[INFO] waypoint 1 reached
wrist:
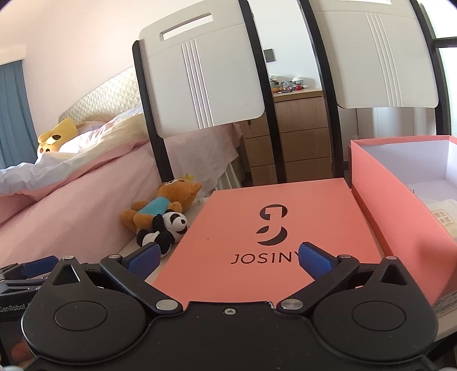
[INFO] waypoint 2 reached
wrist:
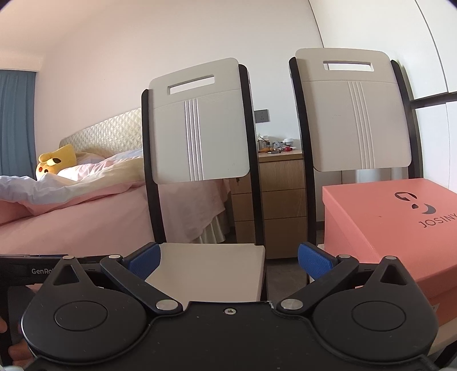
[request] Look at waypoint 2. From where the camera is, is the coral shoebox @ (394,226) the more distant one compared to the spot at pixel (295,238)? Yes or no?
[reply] no
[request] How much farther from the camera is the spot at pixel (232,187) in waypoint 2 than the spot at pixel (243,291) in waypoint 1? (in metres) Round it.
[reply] 0.80 m
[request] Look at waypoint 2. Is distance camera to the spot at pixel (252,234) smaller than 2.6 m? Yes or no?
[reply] yes
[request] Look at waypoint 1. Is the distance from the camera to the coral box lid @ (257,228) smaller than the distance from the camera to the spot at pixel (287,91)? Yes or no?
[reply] yes
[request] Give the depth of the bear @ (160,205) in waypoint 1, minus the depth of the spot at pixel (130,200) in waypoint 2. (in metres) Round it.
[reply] -0.12 m
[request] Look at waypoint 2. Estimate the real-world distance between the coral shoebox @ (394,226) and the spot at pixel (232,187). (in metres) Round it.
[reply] 0.83 m
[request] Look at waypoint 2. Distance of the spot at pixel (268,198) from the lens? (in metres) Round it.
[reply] 1.01 m
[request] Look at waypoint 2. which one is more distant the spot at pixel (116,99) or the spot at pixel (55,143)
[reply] the spot at pixel (55,143)
